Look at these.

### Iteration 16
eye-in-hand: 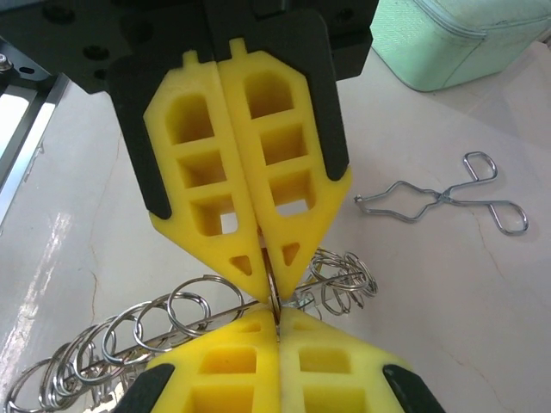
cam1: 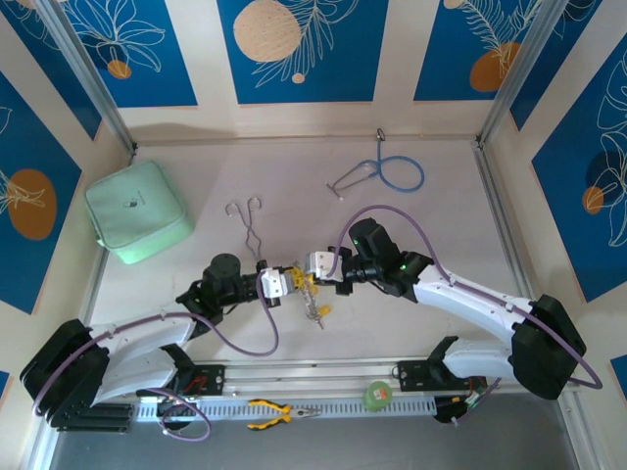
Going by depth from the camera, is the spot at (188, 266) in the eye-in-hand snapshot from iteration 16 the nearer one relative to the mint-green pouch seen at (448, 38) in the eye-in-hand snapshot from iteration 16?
Yes.

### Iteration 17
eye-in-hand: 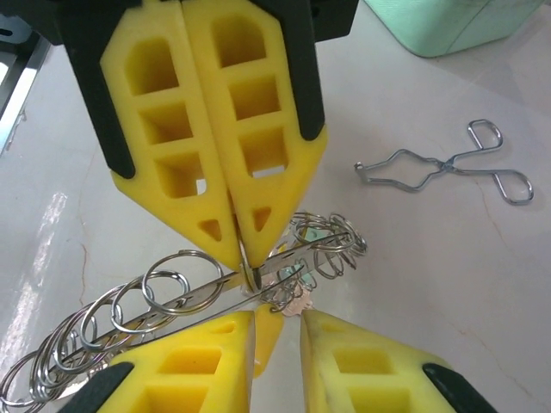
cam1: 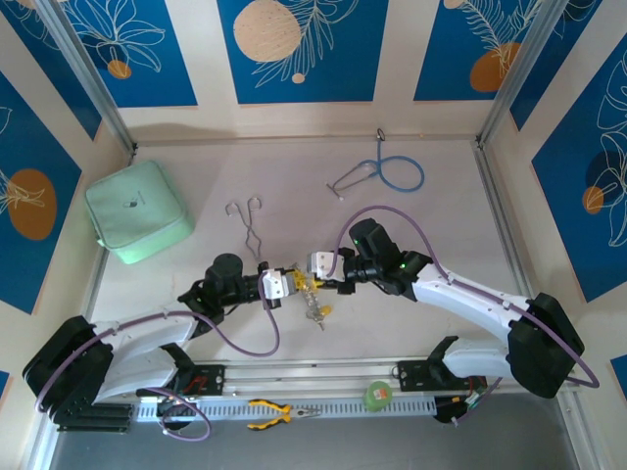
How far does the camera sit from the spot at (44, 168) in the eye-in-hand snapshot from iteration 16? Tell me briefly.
25.0 cm or so.
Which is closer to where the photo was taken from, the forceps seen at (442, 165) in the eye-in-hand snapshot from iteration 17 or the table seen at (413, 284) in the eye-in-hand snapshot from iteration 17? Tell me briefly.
The closer one is the table.
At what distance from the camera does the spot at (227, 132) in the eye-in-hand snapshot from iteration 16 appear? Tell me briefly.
Roughly 8.1 cm from the viewpoint.
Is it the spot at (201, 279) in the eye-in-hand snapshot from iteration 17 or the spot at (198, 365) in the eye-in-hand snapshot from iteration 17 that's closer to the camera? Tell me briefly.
The spot at (198, 365) in the eye-in-hand snapshot from iteration 17 is closest.
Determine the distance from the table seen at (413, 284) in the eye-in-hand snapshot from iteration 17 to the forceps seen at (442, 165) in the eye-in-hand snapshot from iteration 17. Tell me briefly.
~13.5 cm
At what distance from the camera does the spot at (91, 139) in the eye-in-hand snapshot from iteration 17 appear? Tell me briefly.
24.9 cm.
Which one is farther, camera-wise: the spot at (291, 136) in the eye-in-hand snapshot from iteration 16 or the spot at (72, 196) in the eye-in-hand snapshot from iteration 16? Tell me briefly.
The spot at (72, 196) in the eye-in-hand snapshot from iteration 16 is deeper.
